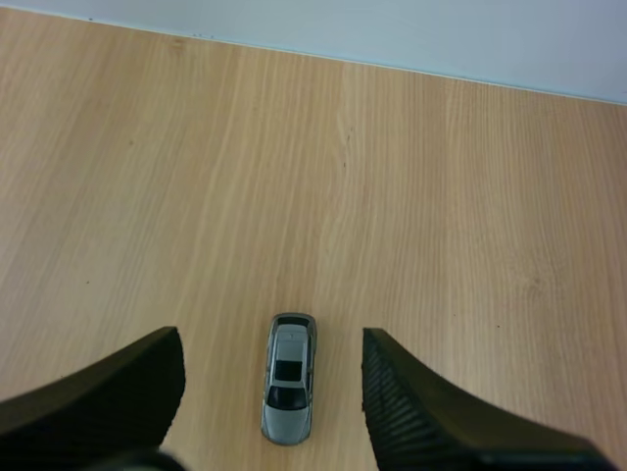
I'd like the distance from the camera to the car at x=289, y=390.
7.6 inches

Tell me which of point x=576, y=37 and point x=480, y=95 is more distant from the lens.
point x=480, y=95

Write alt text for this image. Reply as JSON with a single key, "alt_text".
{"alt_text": "A silver toy car on a light wooden surface, seen between two dark gripper fingers"}

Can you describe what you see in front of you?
A small silver-grey toy car with dark windows sits on a light wood-grain surface. My two dark gripper fingers reach in from the bottom of the view, one on either side of the car. Beyond the edge of the wood is a plain pale grey area.

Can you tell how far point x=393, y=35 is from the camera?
10.8 inches

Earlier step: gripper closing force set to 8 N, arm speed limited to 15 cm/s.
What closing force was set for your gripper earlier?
8 N

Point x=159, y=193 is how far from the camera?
9.8 inches

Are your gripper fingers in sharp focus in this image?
No, they look blurry

